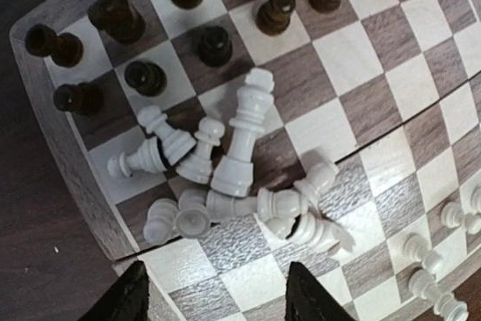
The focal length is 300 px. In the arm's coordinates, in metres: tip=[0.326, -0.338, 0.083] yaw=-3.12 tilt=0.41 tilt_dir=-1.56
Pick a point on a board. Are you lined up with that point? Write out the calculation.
Board: at (381, 79)
Where the gripper would land: (217, 230)
Offset right in the image ≈ 0.084 m
Offset up in the image ≈ 0.075 m
Image right, in the arm's axes = (cos(yaw), sin(yaw)) = (cos(-3.12), sin(-3.12)) = (-1.000, -0.022)
Image up, in the arm's axes = (-sin(yaw), cos(yaw)) = (0.022, -1.000)
Move = offset right × image right + offset up × image up = 0.084 × (-1.000, -0.022) + 0.075 × (0.022, -1.000) = (-0.082, -0.077) m
Goal = tip + move = (0.326, -0.338) + (-0.082, -0.077) = (0.244, -0.415) m
Length of the move = √((-0.082)² + (-0.077)²) = 0.112 m
Lined up (within 0.02 m)? 0.112 ≥ 0.02, so no
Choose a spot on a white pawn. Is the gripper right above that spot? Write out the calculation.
White pawn: at (196, 168)
Where the gripper would land: (217, 230)
Offset right in the image ≈ -0.009 m
Offset up in the image ≈ 0.034 m
Image right, in the arm's axes = (cos(yaw), sin(yaw)) = (cos(-3.12), sin(-3.12)) = (-1.000, -0.022)
Image up, in the arm's axes = (-sin(yaw), cos(yaw)) = (0.022, -1.000)
Move = offset right × image right + offset up × image up = -0.009 × (-1.000, -0.022) + 0.034 × (0.022, -1.000) = (0.010, -0.034) m
Goal = tip + move = (0.326, -0.338) + (0.010, -0.034) = (0.336, -0.372) m
Length of the move = √(0.010² + (-0.034)²) = 0.035 m
Lined up (within 0.02 m)? 0.035 ≥ 0.02, so no
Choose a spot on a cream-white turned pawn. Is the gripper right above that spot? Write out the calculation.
Cream-white turned pawn: at (178, 142)
Where the gripper would land: (217, 230)
Offset right in the image ≈ -0.016 m
Offset up in the image ≈ 0.044 m
Image right, in the arm's axes = (cos(yaw), sin(yaw)) = (cos(-3.12), sin(-3.12)) = (-1.000, -0.022)
Image up, in the arm's axes = (-sin(yaw), cos(yaw)) = (0.022, -1.000)
Move = offset right × image right + offset up × image up = -0.016 × (-1.000, -0.022) + 0.044 × (0.022, -1.000) = (0.017, -0.044) m
Goal = tip + move = (0.326, -0.338) + (0.017, -0.044) = (0.343, -0.382) m
Length of the move = √(0.017² + (-0.044)²) = 0.047 m
Lined up (within 0.02 m)? 0.047 ≥ 0.02, so no
